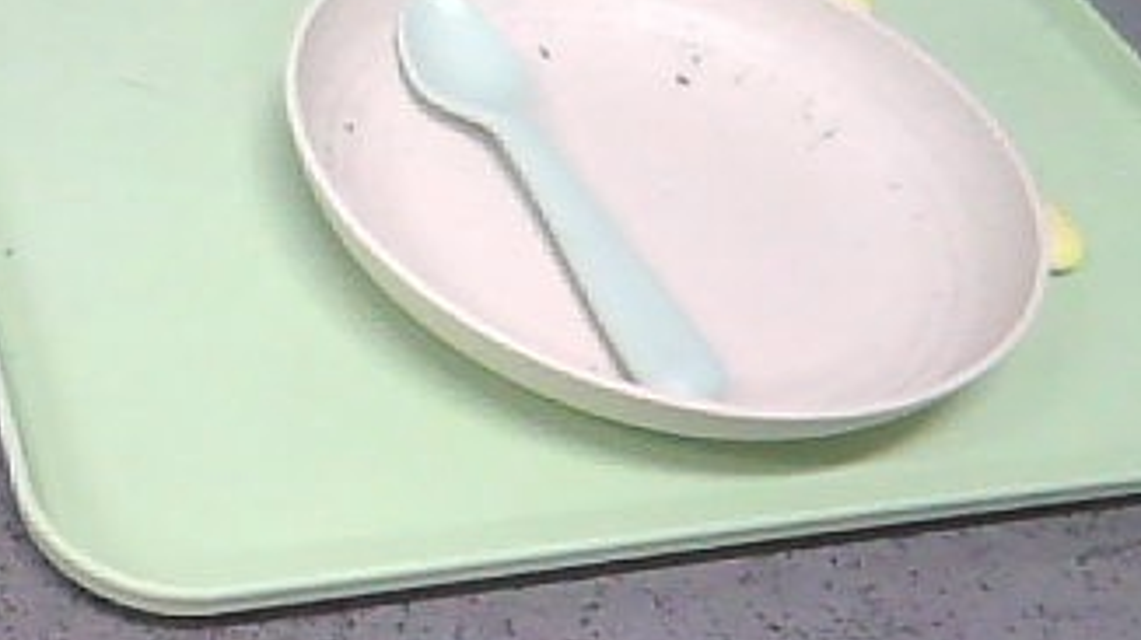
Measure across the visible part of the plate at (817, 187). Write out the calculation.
Physical span ≈ 19.3 cm
Opposite edges: (287, 70), (1042, 296)
Span in pixels = √((1042 − 287)² + (296 − 70)²) = 788 px
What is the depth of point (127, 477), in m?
0.37
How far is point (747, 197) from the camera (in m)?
0.47
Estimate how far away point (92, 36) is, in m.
0.47
